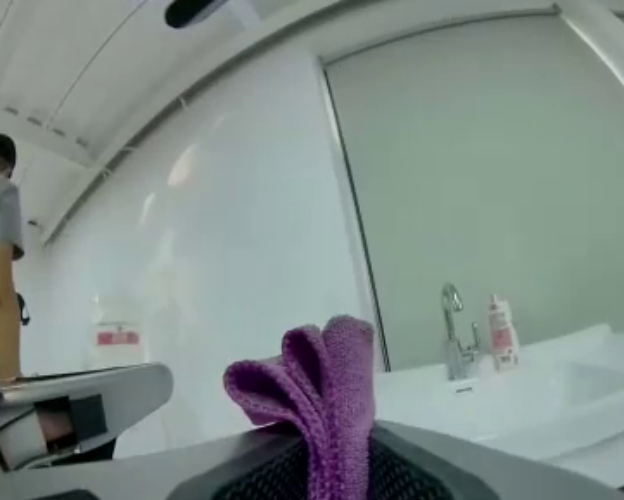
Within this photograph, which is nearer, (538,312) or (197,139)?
(538,312)

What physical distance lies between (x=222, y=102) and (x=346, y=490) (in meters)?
1.964

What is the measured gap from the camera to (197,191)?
144.8 cm

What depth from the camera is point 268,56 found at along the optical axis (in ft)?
5.131

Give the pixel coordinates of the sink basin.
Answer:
[598,374]

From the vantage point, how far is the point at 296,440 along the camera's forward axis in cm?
7.7

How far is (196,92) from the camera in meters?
1.797

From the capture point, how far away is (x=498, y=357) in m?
0.573

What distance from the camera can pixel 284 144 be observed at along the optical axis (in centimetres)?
125.5

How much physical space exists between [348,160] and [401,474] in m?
1.301

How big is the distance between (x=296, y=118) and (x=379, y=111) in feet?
1.374

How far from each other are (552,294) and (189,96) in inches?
97.21

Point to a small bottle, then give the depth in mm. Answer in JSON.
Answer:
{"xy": [498, 326], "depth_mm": 590}

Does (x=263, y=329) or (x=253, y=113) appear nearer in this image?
(x=263, y=329)

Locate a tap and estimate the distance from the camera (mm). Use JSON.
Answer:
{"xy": [452, 329], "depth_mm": 640}

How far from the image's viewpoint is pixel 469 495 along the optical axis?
0.039 m

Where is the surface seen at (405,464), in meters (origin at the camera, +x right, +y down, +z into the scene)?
(0.027, 0.063, 0.059)

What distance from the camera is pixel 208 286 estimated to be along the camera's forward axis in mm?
1214

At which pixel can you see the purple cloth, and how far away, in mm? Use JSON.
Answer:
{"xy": [318, 436], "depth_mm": 78}

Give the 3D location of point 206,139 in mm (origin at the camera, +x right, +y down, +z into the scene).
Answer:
(-654, -692, 1561)
